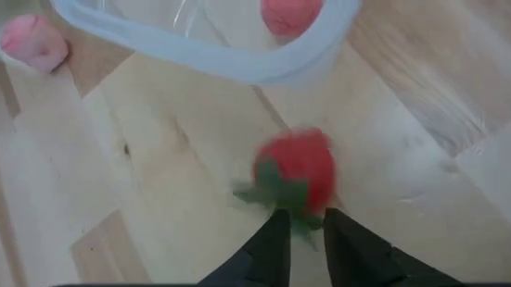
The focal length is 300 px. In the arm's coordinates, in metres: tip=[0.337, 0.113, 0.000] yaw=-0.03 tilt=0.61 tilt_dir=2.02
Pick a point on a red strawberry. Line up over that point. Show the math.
Red strawberry: pixel (297, 171)
Going straight down, the gripper lands at: (314, 219)
Offset right in the image ≈ -0.006 m
Offset up in the image ≈ 0.019 m
Image right, in the arm's axes = (cos(yaw), sin(yaw)) = (cos(-0.03), sin(-0.03)) = (1.000, -0.030)
Image up, in the arm's axes = (-sin(yaw), cos(yaw)) = (0.030, 1.000)
Move = offset right * image right + offset up * image up = -0.006 * (1.000, -0.030) + 0.019 * (0.030, 1.000) = (-0.005, 0.019) m
New position = tip + move = (0.337, 0.113) + (-0.005, 0.019) = (0.332, 0.132) m
Distance to move = sqrt((-0.005)^2 + 0.019^2) = 0.01965 m
Already lined up (within 0.02 m)? 0.01965 < 0.02, so yes
